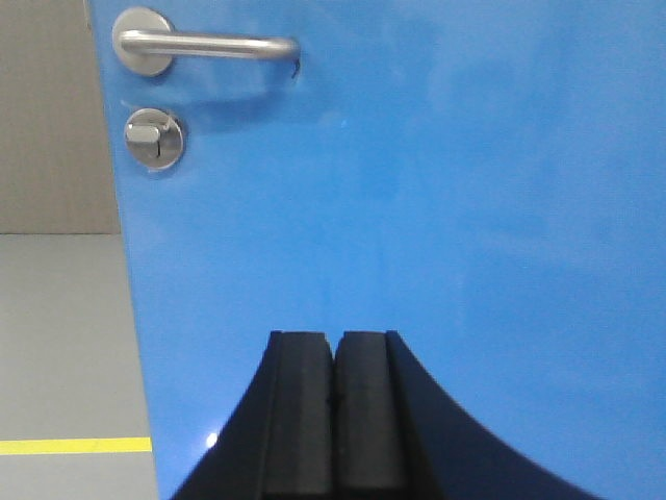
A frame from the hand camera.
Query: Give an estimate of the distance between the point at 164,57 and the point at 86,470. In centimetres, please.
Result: 136.0 cm
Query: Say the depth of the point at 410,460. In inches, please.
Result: 3.1 in
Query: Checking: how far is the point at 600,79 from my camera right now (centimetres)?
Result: 41.6 cm
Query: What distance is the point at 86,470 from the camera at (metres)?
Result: 1.397 m
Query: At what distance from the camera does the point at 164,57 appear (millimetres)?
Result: 414 mm
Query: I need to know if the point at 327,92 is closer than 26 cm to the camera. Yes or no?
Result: no
